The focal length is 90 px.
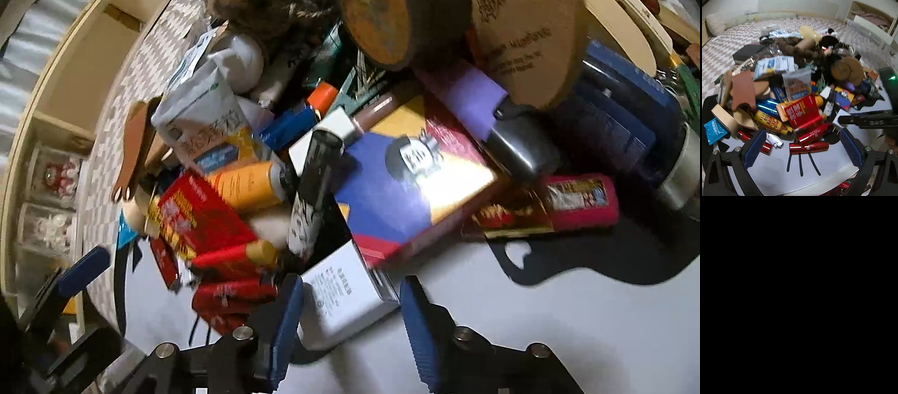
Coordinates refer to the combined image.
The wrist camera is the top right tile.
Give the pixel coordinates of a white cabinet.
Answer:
(874,26)

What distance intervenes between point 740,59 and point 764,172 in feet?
1.170

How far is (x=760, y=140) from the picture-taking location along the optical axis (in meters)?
0.089

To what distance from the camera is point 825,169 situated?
14.5 centimetres

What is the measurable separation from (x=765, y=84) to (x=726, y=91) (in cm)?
9.0

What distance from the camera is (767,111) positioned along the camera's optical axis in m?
0.173

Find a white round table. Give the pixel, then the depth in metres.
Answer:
(818, 170), 0.144 metres

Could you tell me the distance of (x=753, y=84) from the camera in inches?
6.39

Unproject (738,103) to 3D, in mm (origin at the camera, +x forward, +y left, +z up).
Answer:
(132, 104, -7)

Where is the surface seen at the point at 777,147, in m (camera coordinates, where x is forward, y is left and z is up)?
(0.164, 0.045, -0.098)

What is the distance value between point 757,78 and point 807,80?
0.109 m

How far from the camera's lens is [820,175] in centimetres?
13.7

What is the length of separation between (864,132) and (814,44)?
30.2 cm

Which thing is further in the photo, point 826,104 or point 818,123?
point 826,104

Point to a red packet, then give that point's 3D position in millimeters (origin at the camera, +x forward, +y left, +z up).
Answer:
[802, 111], at (170, -4, -25)

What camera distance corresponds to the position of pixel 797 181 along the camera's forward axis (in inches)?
5.01

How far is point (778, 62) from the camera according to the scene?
200 millimetres

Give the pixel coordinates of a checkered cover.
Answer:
(705, 63)

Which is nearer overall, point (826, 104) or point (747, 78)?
point (747, 78)

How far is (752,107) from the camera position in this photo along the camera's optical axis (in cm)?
13.4
